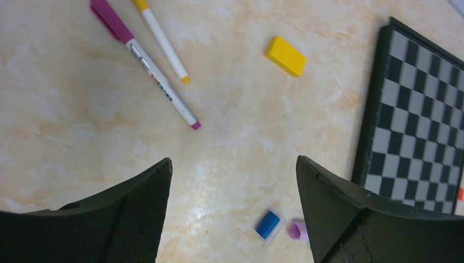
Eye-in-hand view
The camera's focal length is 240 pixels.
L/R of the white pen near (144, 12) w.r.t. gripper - Left
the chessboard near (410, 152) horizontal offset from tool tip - Right by 28.9 cm
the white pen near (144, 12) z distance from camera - 20.9 cm
